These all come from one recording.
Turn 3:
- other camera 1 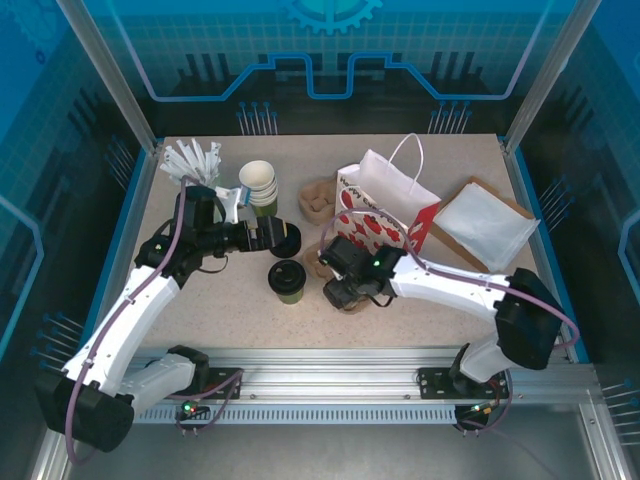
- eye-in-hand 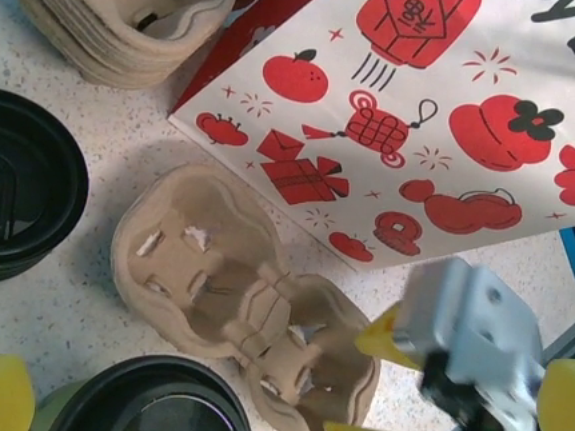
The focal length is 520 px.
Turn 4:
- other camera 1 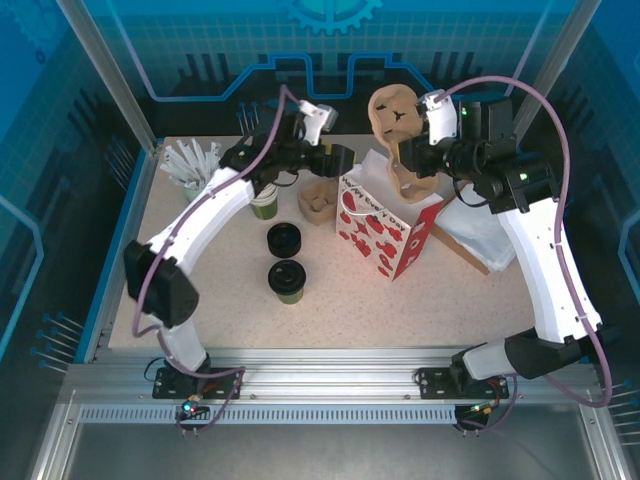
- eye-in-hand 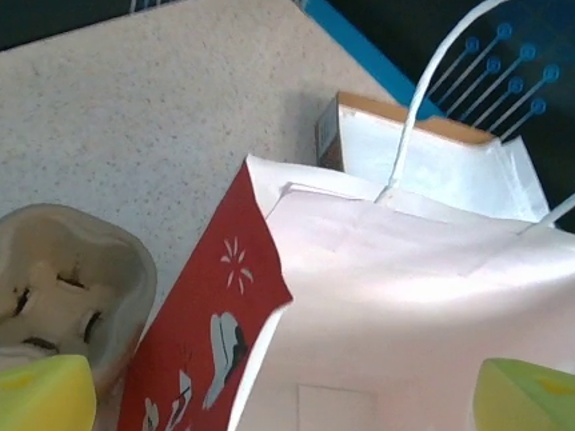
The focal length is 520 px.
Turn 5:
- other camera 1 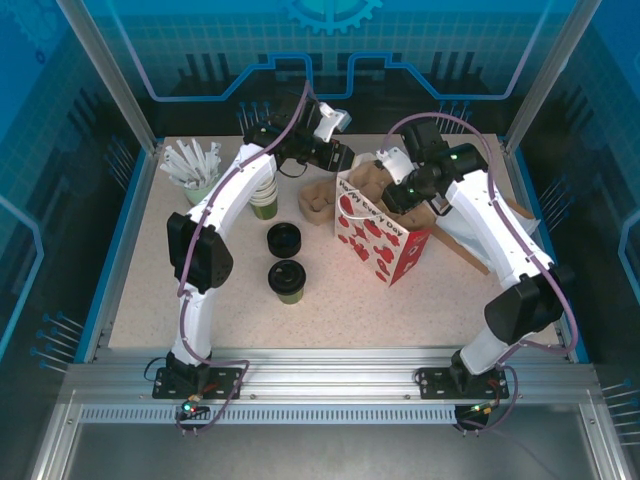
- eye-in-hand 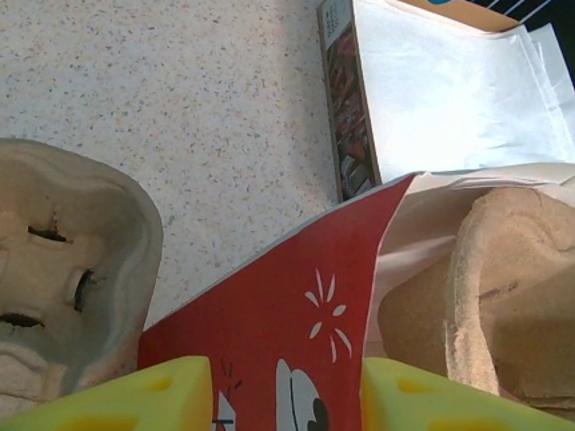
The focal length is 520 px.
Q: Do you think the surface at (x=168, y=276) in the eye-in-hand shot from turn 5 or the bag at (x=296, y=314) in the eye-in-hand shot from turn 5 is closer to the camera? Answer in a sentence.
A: Depth-wise, of the surface at (x=168, y=276) in the eye-in-hand shot from turn 5 and the bag at (x=296, y=314) in the eye-in-hand shot from turn 5, the nearer is the bag at (x=296, y=314) in the eye-in-hand shot from turn 5.
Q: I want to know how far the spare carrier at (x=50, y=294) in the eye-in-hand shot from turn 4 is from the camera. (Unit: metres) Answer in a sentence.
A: Relative to the camera, the spare carrier at (x=50, y=294) in the eye-in-hand shot from turn 4 sits at a depth of 0.335 meters.
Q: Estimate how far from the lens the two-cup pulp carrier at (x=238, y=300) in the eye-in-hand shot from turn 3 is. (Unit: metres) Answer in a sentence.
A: The camera is separated from the two-cup pulp carrier at (x=238, y=300) in the eye-in-hand shot from turn 3 by 0.328 meters.
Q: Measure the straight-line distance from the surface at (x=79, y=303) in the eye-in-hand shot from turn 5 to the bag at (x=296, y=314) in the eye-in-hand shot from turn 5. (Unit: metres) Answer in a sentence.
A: As the crow flies, the surface at (x=79, y=303) in the eye-in-hand shot from turn 5 to the bag at (x=296, y=314) in the eye-in-hand shot from turn 5 is 0.168 meters.
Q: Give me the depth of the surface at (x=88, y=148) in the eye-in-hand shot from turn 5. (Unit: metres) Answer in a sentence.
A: The surface at (x=88, y=148) in the eye-in-hand shot from turn 5 appears at a camera distance of 0.346 meters.
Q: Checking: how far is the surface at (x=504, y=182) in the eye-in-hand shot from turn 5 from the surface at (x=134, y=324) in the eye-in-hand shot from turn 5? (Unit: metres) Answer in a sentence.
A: A string stretched from the surface at (x=504, y=182) in the eye-in-hand shot from turn 5 to the surface at (x=134, y=324) in the eye-in-hand shot from turn 5 would measure 0.171 meters.
